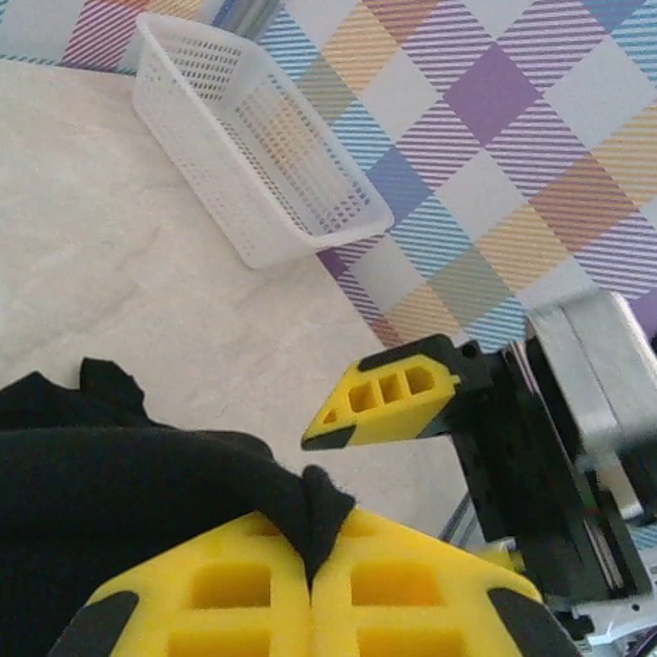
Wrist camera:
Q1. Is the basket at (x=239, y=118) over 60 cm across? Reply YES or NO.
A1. NO

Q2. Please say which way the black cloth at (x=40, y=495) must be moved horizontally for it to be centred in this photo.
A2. right

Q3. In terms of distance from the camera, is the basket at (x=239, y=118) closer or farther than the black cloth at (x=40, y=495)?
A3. farther

